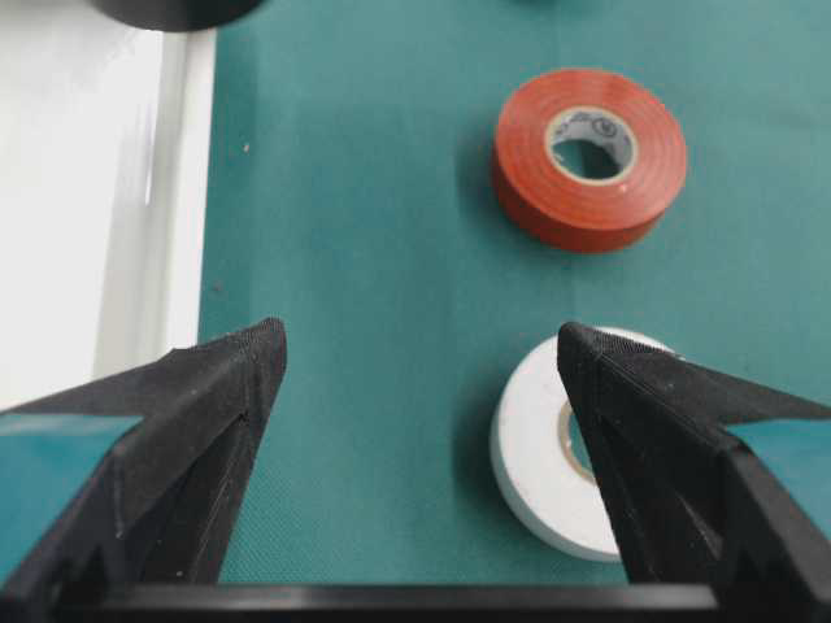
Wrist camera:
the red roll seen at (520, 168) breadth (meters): 0.07
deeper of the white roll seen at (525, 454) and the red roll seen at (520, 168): red roll
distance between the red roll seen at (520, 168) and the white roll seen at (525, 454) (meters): 0.11
